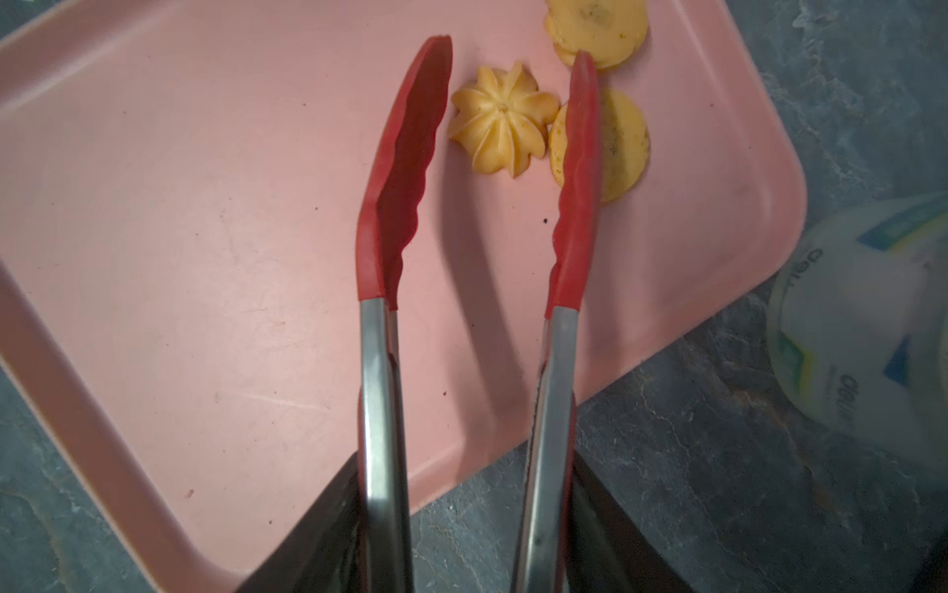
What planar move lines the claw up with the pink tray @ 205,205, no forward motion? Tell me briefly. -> The move is 4.2 in left and 2.2 in up.
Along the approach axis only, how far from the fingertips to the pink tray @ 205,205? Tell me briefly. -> Approximately 2.8 in.
